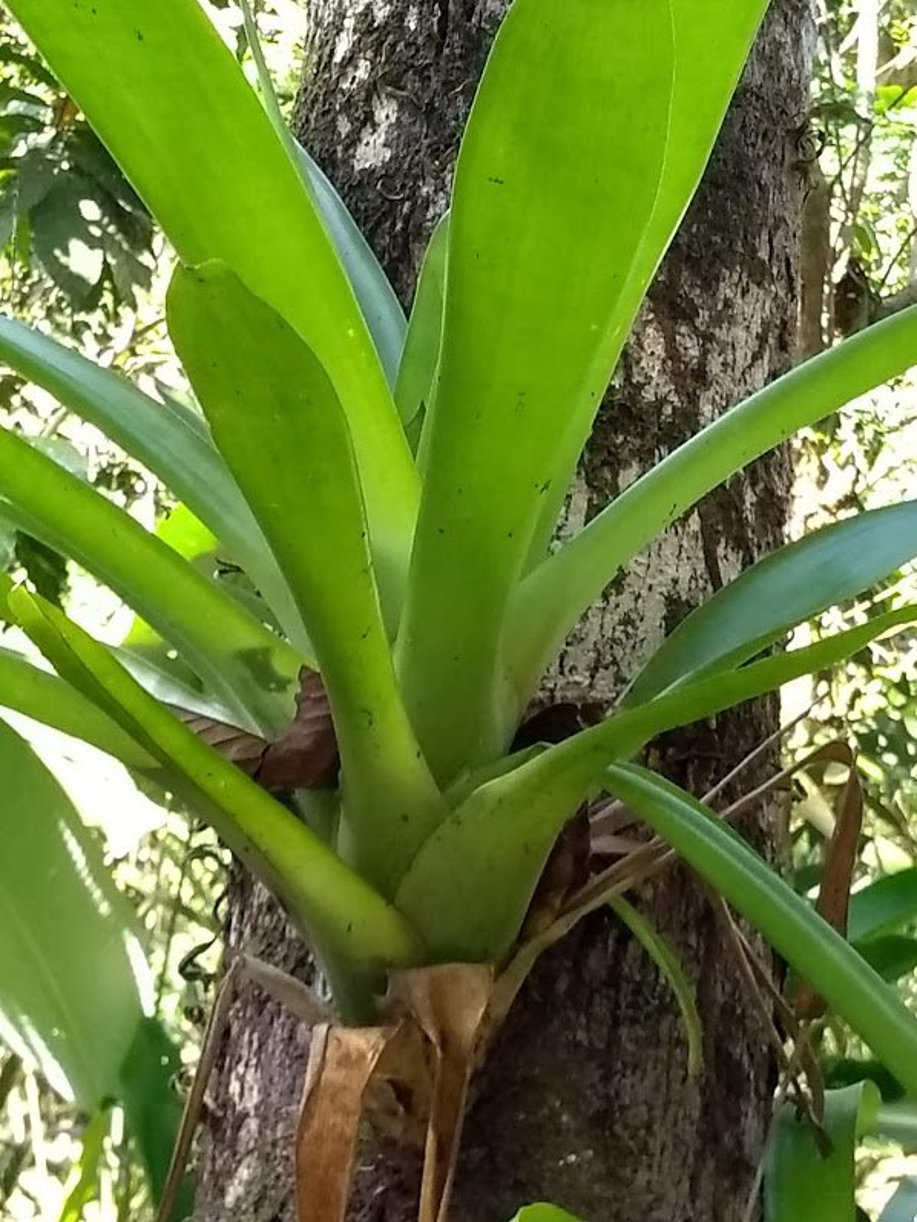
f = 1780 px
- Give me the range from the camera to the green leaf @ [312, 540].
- 81.1 centimetres.
